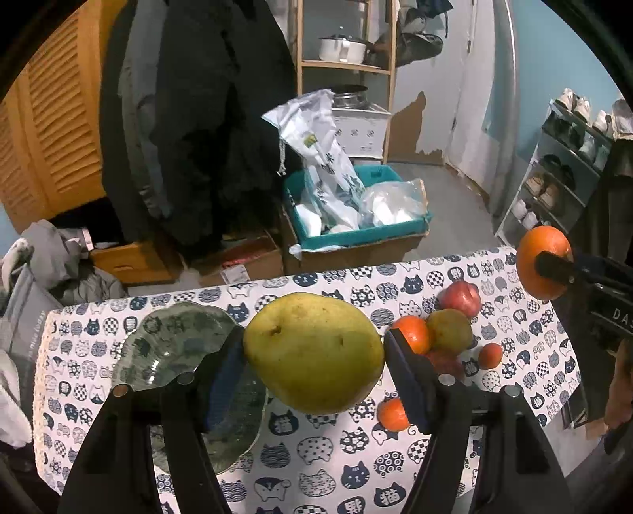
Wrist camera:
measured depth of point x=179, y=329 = 333 millimeters
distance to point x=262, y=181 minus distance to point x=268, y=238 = -225 millimeters
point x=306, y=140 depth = 451 millimeters
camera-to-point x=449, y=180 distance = 1523 millimeters
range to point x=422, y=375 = 73 millimeters
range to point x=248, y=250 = 789 millimeters
